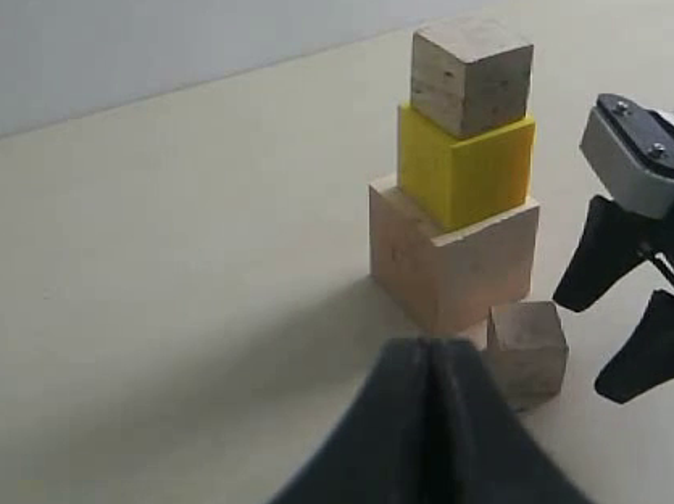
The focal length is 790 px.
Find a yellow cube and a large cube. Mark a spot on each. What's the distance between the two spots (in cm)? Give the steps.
Yellow cube: pixel (465, 181), depth ≈ 46.0 cm
Large cube: pixel (447, 277), depth ≈ 48.1 cm
Difference in the image plane ≈ 5.9 cm
Depth difference = 48.1 - 46.0 = 2.1 cm
Straight-line distance = √(difference in the image plane² + depth difference²) = √(5.9² + 2.1²) = 6.3 cm
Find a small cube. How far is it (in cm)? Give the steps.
Pixel: (471, 65)
Edges: (411, 78), (529, 78)
Size in the image = 529 - 411 = 118 px
True size ≈ 6.7 cm
Depth = focal length × true size / size in the image = 790 × 6.7 / 118 = 44.9 cm
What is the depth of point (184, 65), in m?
0.761
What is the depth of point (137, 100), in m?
0.754
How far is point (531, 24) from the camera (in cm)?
91.9
